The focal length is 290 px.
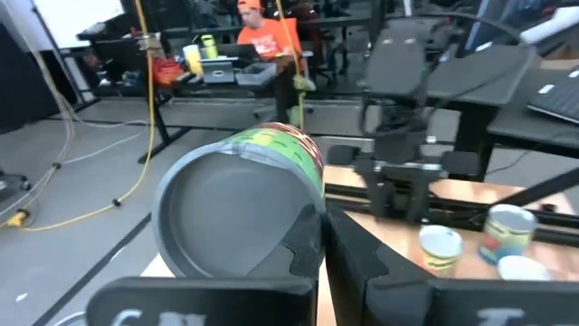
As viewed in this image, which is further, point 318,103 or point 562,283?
point 318,103

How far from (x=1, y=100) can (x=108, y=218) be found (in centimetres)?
292.0

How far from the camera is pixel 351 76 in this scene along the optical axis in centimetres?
420.8

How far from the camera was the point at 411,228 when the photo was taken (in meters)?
0.64

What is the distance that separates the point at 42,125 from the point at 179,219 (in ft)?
16.93

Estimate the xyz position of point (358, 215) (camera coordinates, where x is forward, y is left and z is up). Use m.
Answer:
(0.694, -0.158, -0.116)

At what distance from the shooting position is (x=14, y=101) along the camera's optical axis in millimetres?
3717

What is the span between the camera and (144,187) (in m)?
2.47

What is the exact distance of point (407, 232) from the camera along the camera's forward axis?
0.63m

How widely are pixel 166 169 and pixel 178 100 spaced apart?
1.91 m

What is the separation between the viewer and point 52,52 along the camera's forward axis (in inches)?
152.33

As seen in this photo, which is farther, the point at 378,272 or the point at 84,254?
the point at 84,254

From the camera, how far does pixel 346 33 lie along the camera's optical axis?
3.90 metres

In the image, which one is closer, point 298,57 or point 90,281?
point 90,281

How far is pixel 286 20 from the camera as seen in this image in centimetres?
244.7

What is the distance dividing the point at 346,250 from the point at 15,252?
2.75 meters

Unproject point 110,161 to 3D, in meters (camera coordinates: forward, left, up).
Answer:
(2.923, 1.824, 0.045)

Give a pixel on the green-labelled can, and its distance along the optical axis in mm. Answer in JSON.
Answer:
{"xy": [237, 204], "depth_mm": 124}
